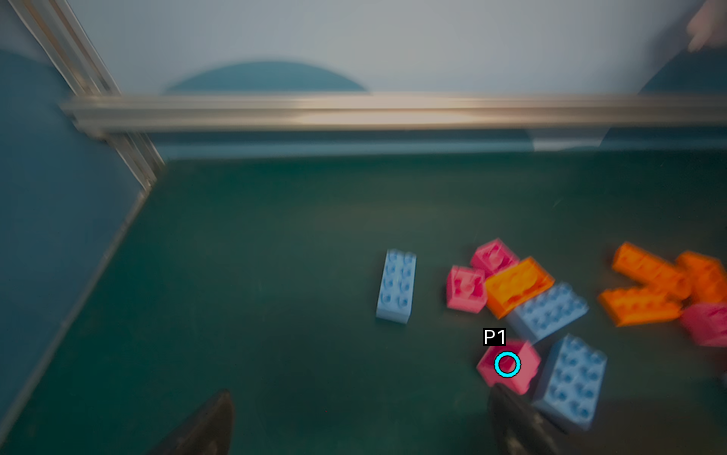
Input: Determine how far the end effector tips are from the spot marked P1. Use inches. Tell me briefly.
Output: Distance is 6.6 in.
